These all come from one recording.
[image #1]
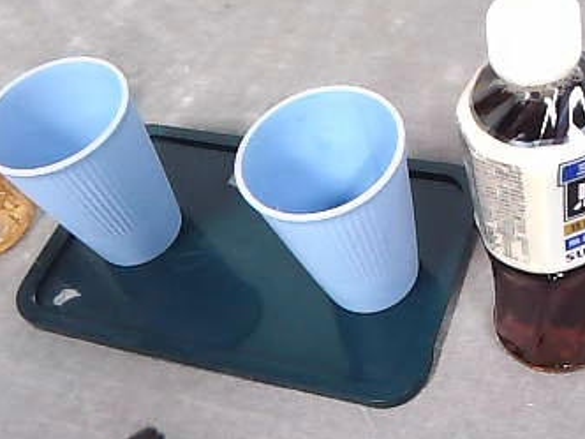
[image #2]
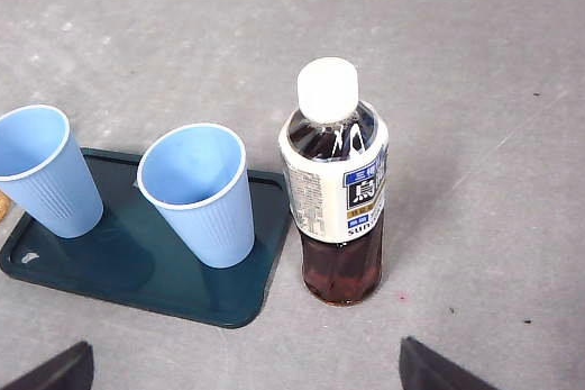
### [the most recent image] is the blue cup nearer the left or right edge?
left

